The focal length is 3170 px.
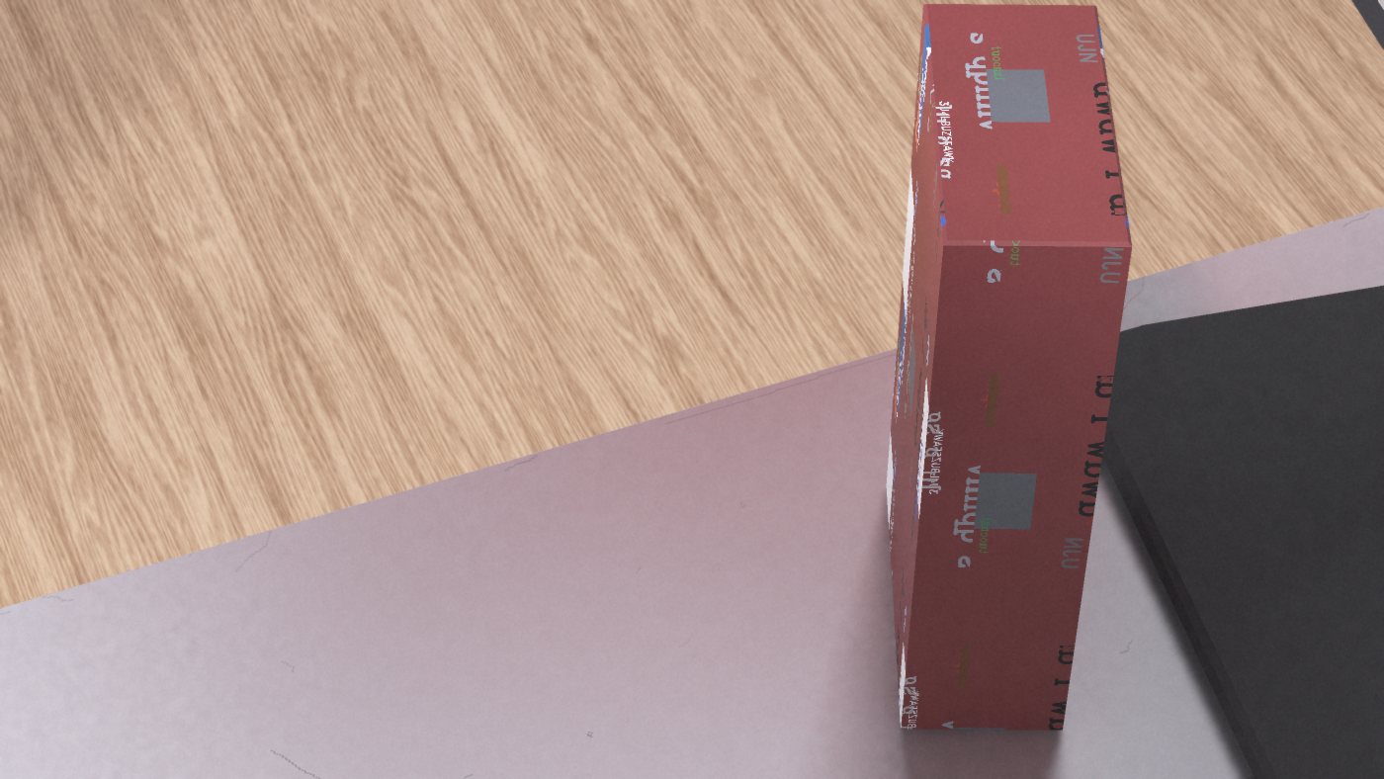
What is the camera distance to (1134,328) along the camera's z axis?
0.890 metres

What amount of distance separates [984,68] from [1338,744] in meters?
0.195

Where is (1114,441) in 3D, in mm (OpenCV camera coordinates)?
(114, 14, 858)

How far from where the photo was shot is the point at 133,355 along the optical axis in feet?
6.236

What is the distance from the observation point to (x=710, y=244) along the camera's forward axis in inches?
77.87

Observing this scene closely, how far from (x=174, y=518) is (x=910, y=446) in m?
1.093

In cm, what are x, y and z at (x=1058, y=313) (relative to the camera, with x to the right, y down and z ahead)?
(8.1, -1.7, 69.7)

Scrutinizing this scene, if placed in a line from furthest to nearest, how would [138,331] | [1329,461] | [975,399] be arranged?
[138,331] > [1329,461] > [975,399]

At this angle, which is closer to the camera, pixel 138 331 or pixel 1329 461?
pixel 1329 461

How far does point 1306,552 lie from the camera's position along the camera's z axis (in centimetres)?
82.9

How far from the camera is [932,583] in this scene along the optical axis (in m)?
0.759

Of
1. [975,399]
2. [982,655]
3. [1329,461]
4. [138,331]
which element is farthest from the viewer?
[138,331]

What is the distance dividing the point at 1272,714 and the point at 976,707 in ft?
0.242

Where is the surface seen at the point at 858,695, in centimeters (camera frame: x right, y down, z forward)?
(4.2, 7.8, 80.6)

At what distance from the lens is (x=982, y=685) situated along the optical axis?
785mm

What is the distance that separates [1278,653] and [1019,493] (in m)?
0.108

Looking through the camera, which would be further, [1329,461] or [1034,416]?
[1329,461]

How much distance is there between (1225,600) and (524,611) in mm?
181

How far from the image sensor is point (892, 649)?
0.817m

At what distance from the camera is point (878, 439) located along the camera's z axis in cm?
87.2

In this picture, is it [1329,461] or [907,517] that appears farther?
[1329,461]

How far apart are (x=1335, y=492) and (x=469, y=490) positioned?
232 mm

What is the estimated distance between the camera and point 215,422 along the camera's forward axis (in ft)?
6.105
